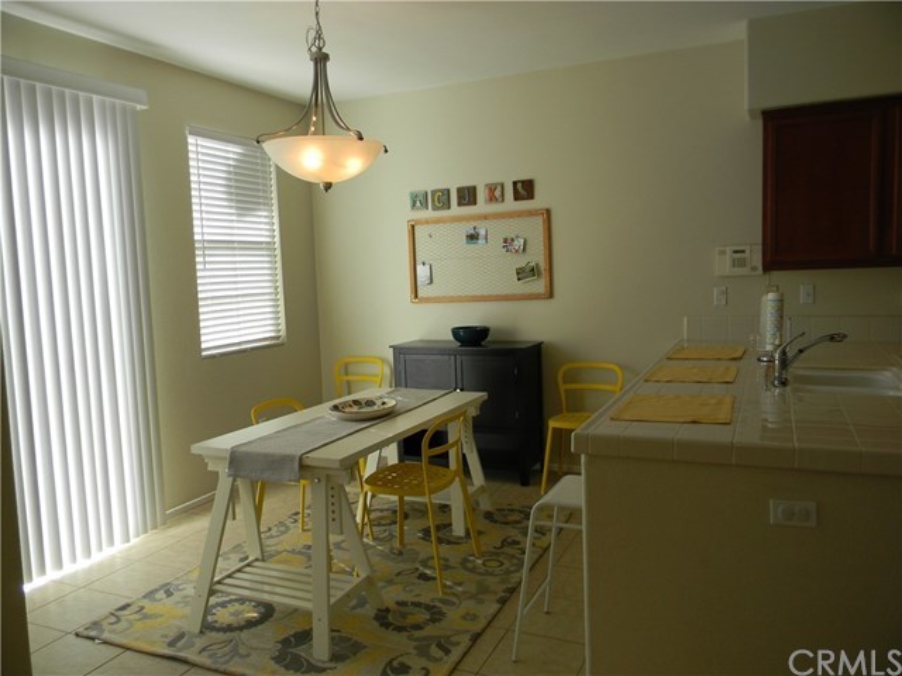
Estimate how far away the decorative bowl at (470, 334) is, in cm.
500.3
